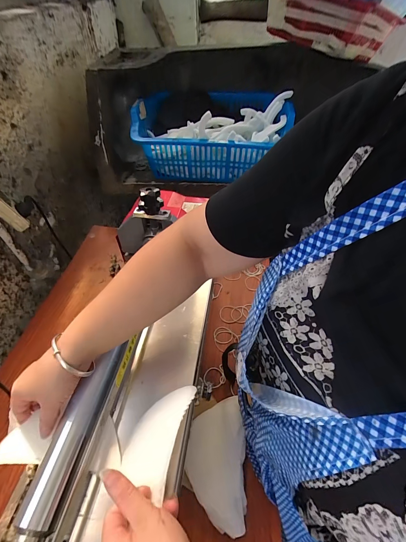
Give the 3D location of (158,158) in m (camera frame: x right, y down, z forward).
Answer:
(-0.156, -0.395, 0.907)

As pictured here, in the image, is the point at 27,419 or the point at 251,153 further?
the point at 251,153

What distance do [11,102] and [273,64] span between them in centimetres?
91.1

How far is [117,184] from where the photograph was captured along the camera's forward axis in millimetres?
968

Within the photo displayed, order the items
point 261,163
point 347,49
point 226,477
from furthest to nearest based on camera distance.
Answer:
point 347,49
point 226,477
point 261,163

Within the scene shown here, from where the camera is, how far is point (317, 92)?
1.132 m

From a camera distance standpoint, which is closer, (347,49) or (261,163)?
(261,163)

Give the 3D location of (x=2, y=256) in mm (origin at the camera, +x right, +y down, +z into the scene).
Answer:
(-521, -38, 671)

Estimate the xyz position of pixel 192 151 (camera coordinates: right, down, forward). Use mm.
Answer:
(-36, -400, 868)

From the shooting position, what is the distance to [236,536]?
16.04 inches

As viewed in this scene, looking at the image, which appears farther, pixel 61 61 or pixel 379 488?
pixel 61 61

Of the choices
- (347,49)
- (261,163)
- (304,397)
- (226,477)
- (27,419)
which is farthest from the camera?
(347,49)

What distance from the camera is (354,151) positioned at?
0.610 feet

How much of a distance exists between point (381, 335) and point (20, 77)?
0.999 metres

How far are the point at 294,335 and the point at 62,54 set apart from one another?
4.246 ft

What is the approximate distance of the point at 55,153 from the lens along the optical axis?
36.12 inches

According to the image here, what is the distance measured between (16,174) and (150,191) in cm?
49.9

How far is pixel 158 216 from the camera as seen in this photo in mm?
503

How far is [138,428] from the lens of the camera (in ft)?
1.085

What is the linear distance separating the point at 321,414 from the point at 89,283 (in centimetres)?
68.9

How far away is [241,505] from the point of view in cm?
42.7

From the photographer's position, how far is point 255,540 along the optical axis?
414 millimetres

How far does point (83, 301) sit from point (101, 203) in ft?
2.547
